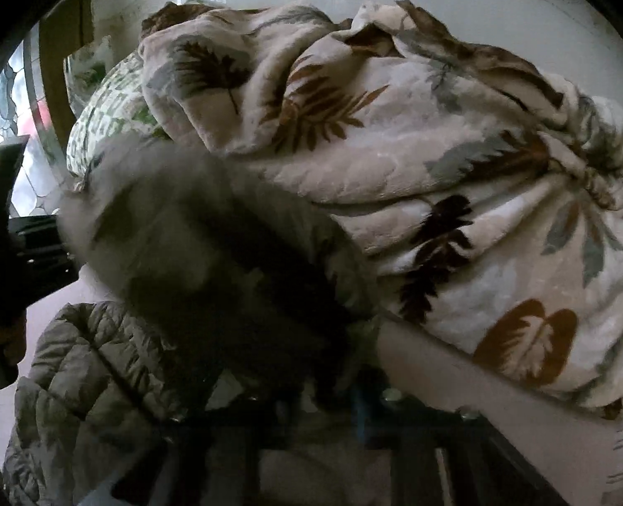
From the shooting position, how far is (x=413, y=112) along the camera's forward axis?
0.555 ft

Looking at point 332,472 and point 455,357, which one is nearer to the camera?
point 332,472

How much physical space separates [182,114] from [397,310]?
26.2 centimetres

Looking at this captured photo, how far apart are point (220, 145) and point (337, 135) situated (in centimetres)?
9.8

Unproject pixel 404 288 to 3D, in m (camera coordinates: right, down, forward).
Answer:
(0.073, 0.027, 0.191)

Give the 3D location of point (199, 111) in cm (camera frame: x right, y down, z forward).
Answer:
(-10.3, -13.2, 19.6)

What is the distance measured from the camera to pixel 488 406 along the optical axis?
0.660ft

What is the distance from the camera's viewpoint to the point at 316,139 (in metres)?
0.199

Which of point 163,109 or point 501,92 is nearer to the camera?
point 501,92

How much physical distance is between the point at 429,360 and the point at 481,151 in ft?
0.625

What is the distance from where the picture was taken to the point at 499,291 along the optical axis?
0.525ft

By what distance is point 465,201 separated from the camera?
158 mm

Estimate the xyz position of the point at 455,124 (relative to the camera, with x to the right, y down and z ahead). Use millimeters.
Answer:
(105, -99, 153)

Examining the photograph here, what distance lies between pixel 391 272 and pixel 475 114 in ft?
0.483

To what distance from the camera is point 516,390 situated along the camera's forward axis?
0.518 feet

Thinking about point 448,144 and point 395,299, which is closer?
point 448,144

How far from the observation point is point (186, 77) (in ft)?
0.639

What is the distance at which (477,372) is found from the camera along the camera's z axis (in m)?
0.183

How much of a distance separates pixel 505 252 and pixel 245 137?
0.230 m

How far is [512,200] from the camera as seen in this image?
144 millimetres

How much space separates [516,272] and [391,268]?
0.104 m
